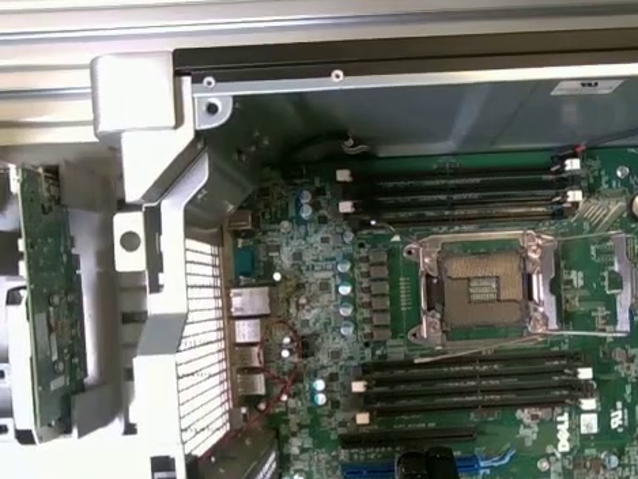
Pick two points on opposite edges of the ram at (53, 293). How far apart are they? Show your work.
Real size ≈ 15.8 cm
Opposite edges: (46, 172), (62, 431)
Size in pixels = √((62 − 46)² + (431 − 172)²) = 259 px
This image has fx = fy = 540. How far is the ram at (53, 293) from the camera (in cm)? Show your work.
Depth = focal length × real size ÷ size in pixels = 540 × 15.8 ÷ 259 = 32.9 cm
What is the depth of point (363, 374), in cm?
35.3
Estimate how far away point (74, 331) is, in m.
0.344
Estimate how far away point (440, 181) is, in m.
0.355
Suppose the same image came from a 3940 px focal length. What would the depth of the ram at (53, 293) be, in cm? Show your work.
Depth = focal length × real size ÷ size in pixels = 3940 × 15.8 ÷ 259 = 240.4 cm
